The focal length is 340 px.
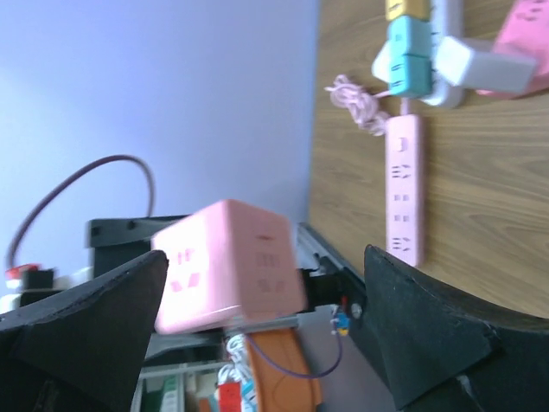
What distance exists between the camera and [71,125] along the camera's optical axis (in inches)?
30.14

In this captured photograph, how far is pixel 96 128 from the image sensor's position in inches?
30.77

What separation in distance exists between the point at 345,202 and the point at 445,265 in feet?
0.966

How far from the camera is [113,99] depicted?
77.5 cm

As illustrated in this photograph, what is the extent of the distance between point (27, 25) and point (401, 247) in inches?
32.79

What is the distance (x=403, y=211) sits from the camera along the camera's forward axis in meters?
0.459

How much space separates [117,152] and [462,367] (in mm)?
862

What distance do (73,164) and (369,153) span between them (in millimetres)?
661

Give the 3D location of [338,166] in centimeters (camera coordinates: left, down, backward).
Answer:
(-13.6, -8.3, -72.7)

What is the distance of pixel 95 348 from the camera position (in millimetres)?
91

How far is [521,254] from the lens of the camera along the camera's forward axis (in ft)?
1.071

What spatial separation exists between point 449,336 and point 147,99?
84.0 centimetres

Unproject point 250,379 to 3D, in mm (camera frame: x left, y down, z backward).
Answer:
(52, 375, -732)

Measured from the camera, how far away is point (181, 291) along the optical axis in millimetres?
179

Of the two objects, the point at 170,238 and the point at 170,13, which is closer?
the point at 170,238

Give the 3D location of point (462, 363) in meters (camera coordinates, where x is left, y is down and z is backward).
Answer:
(-0.038, 0.032, -0.067)

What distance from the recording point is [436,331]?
0.079 meters

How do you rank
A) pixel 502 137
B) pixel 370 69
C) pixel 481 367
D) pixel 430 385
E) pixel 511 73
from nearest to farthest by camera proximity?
pixel 481 367 < pixel 430 385 < pixel 511 73 < pixel 502 137 < pixel 370 69

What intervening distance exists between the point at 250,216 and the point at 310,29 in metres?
0.787

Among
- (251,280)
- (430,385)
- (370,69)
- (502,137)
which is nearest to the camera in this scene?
(430,385)

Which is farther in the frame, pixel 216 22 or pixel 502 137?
pixel 216 22

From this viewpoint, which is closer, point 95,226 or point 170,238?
point 170,238

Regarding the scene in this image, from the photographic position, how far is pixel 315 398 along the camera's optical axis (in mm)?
712
